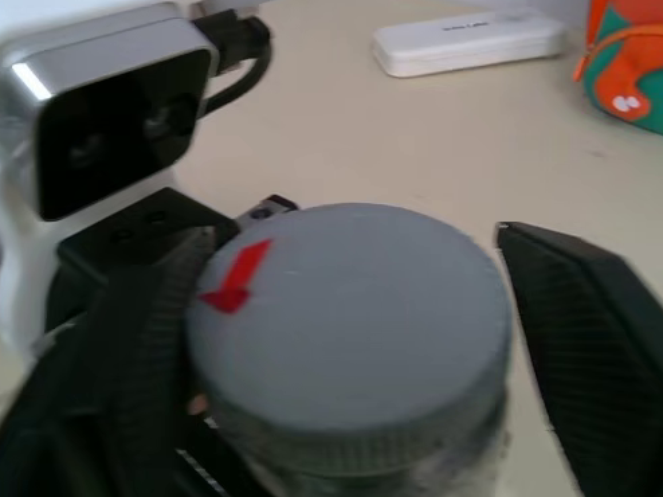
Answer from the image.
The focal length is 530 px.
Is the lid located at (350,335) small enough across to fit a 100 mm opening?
Yes
